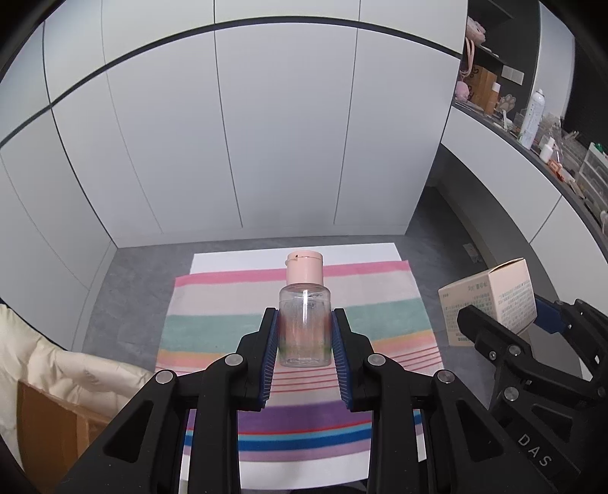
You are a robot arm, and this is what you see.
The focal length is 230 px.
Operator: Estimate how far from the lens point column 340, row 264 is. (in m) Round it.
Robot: 0.56
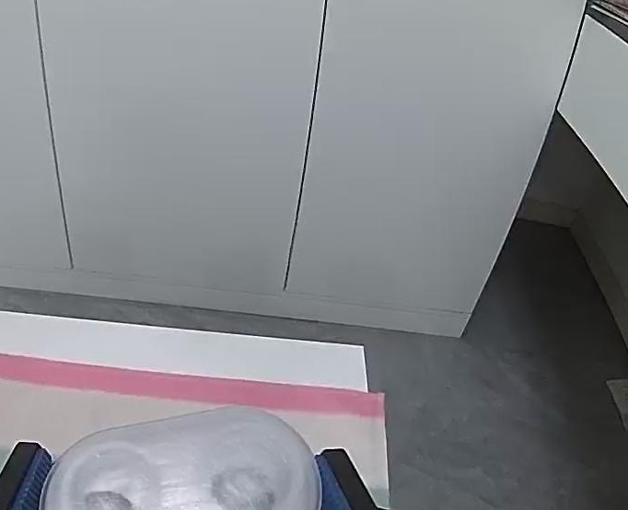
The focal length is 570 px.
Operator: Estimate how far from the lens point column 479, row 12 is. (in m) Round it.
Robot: 0.83
